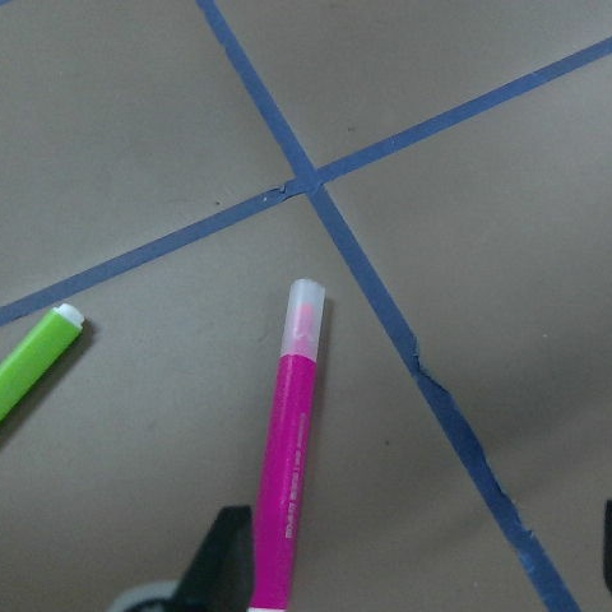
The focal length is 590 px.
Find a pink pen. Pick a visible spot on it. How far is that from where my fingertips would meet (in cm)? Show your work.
Where the fingertips would meet: pixel (426, 523), depth ~ 16.0 cm
Pink pen: pixel (283, 464), depth ~ 22.2 cm
Ahead = object depth - fingertip depth = 22.2 - 16.0 = 6.2 cm
Right of the fingertips ~ -4.9 cm
Down from the fingertips ~ 0.1 cm
Distance = sqrt(ahead**2 + right**2 + down**2) = sqrt(6.2**2 + (-4.9)**2 + 0.1**2) = 7.9 cm
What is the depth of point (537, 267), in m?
0.265
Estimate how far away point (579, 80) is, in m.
0.313
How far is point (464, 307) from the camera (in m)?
0.258
